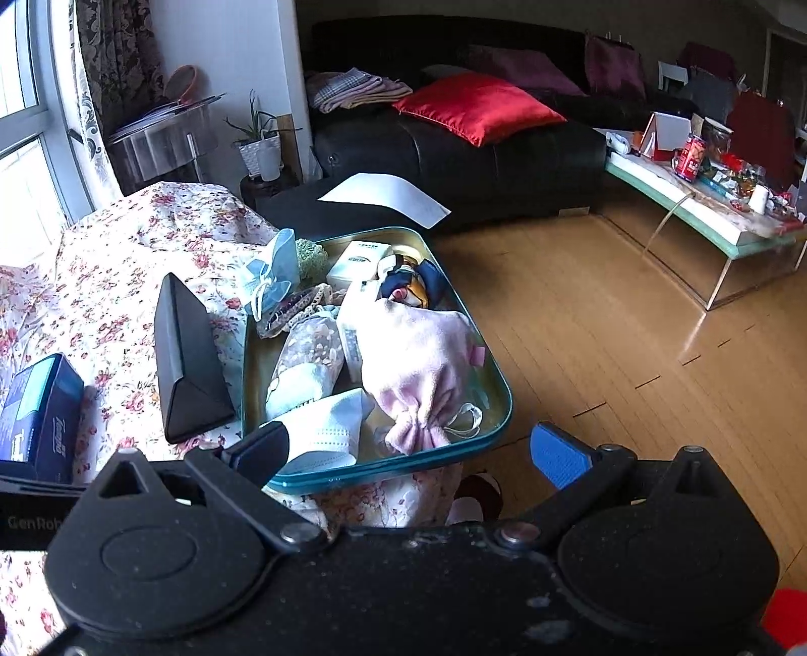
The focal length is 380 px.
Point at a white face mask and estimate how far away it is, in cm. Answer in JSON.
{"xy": [328, 428], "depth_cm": 22.0}
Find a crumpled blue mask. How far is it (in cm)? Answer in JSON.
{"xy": [272, 275], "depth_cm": 31.1}
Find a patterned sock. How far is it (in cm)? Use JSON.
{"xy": [308, 353], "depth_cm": 28.9}
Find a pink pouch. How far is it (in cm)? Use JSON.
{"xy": [419, 364], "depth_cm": 23.3}
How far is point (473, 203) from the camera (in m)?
1.090
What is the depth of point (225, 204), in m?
0.610
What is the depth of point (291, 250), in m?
0.354
